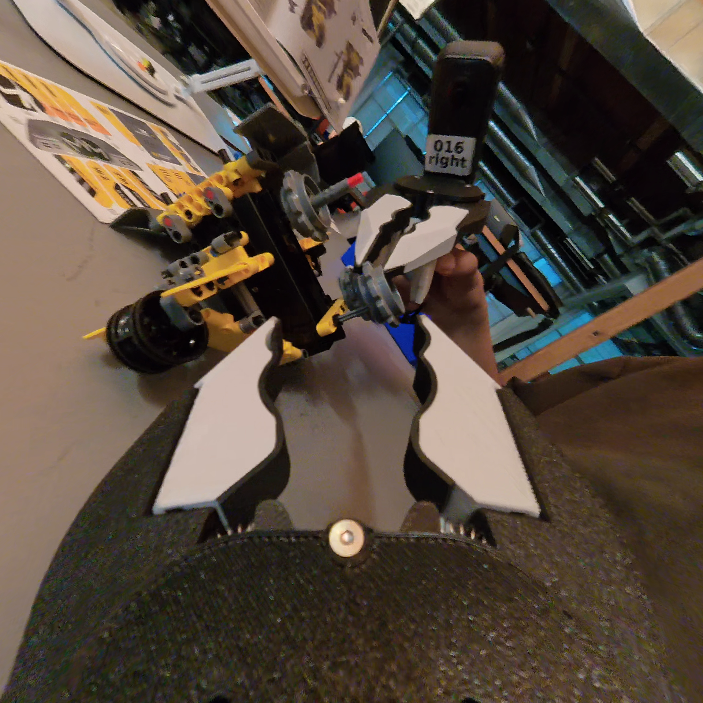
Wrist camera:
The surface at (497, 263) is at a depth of 1.59 m.
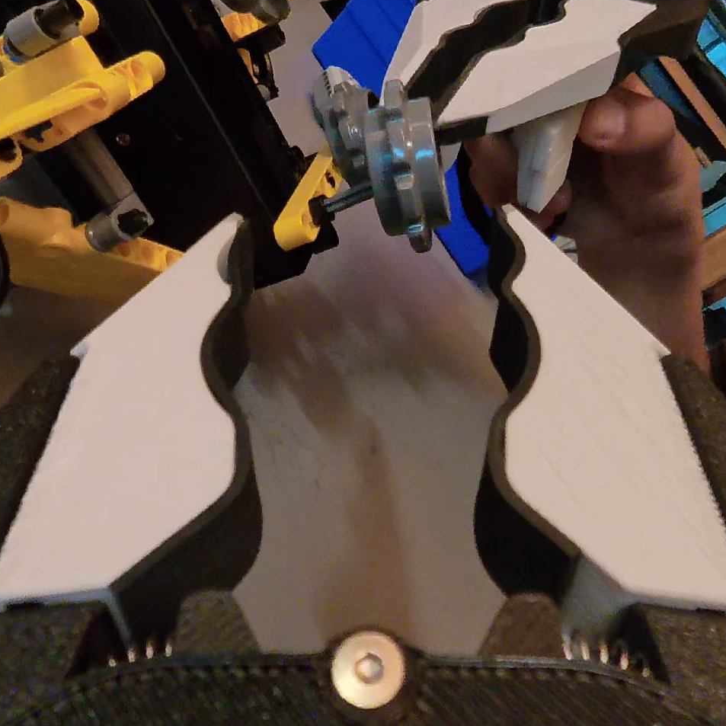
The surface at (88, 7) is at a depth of 0.13 m.
